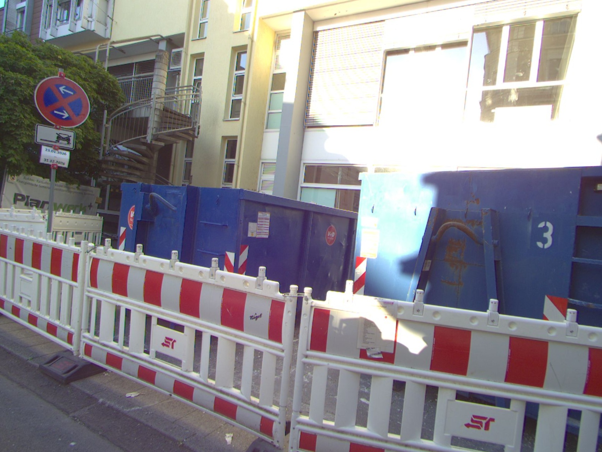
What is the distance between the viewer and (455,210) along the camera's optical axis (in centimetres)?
338

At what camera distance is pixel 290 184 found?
11.5 m

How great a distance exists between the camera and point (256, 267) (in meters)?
4.34

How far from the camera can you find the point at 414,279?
3.60 metres

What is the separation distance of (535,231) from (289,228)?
8.89 ft

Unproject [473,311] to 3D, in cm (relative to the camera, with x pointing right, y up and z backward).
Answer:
(151, -72, -321)

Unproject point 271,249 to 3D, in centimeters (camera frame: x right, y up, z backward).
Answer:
(-36, -27, -448)

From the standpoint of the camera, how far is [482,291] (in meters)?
3.19

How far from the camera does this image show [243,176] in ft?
39.3

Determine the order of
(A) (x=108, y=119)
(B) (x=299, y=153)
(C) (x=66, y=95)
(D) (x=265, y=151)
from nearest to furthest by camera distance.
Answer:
(C) (x=66, y=95) < (A) (x=108, y=119) < (B) (x=299, y=153) < (D) (x=265, y=151)

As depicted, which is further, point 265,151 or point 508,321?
point 265,151

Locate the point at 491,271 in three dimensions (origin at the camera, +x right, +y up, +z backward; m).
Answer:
(1.55, -0.36, -2.99)

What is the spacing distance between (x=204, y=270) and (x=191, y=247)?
13.9 inches

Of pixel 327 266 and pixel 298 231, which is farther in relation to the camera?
pixel 327 266

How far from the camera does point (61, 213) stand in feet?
34.4

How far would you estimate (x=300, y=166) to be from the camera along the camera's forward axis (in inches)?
466

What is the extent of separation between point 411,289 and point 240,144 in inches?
371

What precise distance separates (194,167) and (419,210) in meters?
10.6

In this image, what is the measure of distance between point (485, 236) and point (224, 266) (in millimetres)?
2576

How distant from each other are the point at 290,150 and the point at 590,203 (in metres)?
9.07

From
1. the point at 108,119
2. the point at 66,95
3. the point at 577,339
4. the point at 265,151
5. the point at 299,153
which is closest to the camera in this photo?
the point at 577,339

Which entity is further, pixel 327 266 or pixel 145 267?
pixel 327 266

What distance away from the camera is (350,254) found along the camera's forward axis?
19.8 ft
